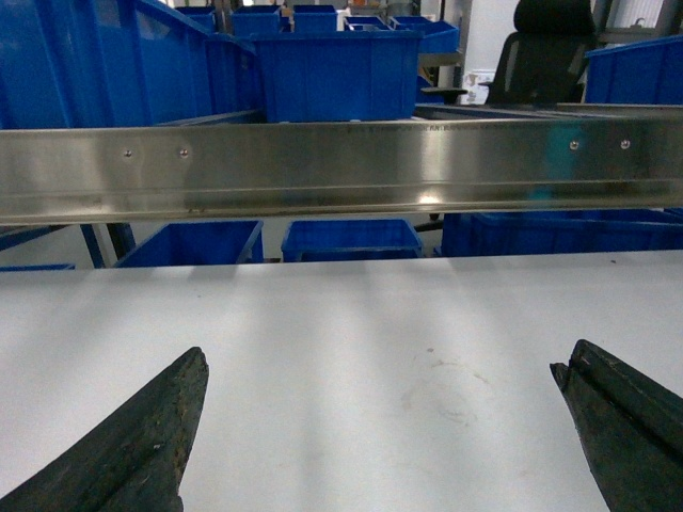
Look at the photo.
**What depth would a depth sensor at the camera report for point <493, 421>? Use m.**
approx. 0.34 metres

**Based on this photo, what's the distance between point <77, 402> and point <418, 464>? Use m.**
approx. 0.28 metres

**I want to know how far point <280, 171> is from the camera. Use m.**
approx. 0.45 metres

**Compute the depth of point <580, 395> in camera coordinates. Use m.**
approx. 0.10 metres

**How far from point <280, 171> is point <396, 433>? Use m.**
approx. 0.28 metres

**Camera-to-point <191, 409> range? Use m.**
approx. 0.09 metres

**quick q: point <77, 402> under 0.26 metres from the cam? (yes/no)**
no

